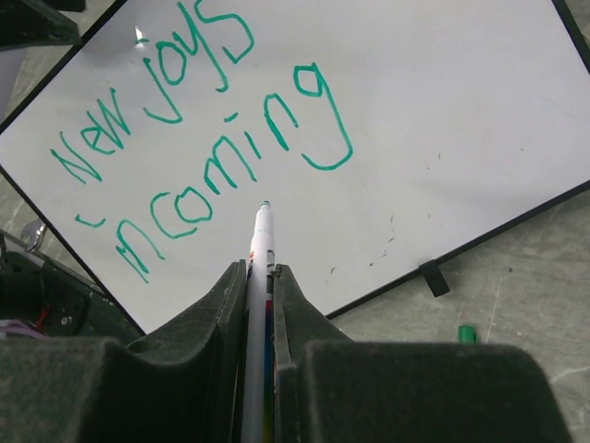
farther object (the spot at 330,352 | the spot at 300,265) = The spot at 300,265
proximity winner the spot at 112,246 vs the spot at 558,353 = The spot at 558,353
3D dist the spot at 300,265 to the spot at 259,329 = 0.23 m
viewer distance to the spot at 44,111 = 0.32 m
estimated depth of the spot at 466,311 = 0.33 m
